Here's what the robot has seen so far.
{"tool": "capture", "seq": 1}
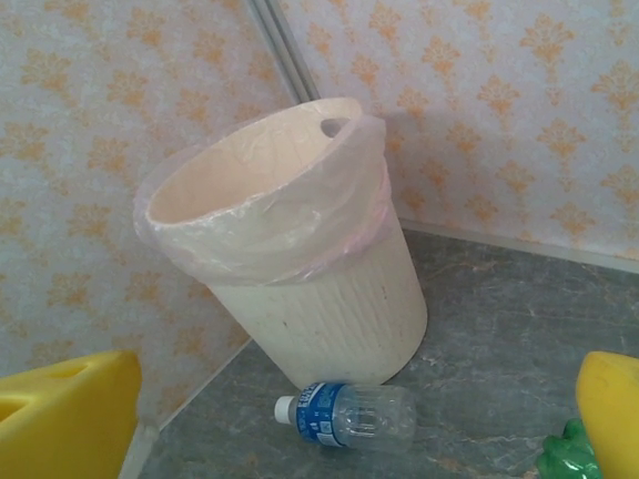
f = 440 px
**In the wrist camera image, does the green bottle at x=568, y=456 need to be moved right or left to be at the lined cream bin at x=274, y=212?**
Left

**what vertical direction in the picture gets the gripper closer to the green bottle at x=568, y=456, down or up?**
Down

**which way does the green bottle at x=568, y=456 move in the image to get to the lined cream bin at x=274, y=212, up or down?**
Up

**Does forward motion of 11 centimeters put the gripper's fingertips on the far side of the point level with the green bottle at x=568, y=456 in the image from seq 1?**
No

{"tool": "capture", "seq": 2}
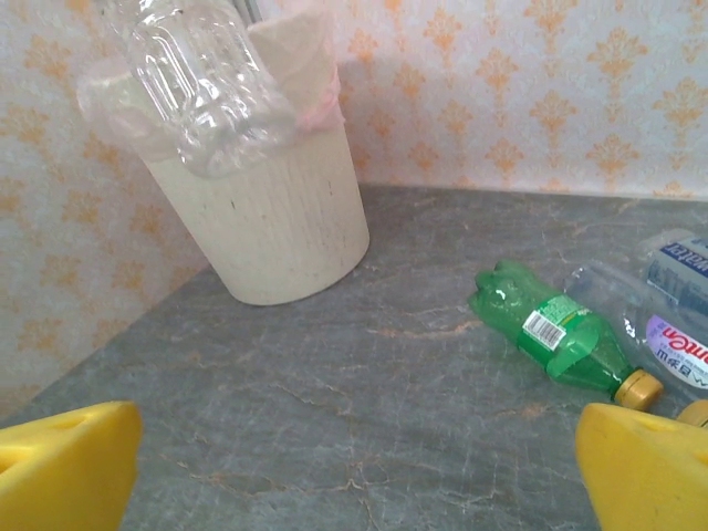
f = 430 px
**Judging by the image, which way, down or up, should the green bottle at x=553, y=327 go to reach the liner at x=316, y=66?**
Up

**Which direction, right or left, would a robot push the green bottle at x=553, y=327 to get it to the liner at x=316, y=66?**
Left

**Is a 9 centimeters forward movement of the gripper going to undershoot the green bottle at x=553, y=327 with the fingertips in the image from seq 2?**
Yes

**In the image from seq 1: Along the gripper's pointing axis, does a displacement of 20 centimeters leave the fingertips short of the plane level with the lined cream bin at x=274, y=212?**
Yes

